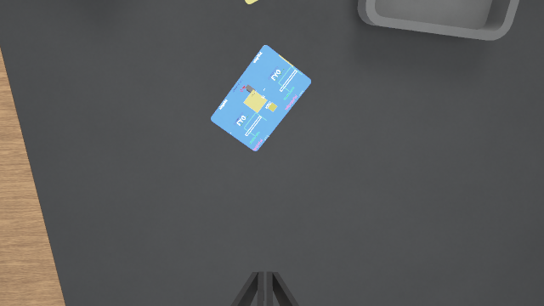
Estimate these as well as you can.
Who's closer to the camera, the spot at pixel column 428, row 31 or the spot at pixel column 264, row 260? spot at pixel column 428, row 31
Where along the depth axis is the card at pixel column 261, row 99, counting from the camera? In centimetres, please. 36.6
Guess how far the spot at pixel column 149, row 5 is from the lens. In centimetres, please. 33.9
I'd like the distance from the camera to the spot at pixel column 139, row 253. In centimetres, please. 42.0
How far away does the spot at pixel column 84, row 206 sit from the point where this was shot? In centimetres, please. 40.1
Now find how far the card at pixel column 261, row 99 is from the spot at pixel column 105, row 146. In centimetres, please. 15.6
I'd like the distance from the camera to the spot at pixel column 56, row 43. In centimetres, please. 34.8
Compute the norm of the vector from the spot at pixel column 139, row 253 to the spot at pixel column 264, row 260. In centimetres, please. 13.2
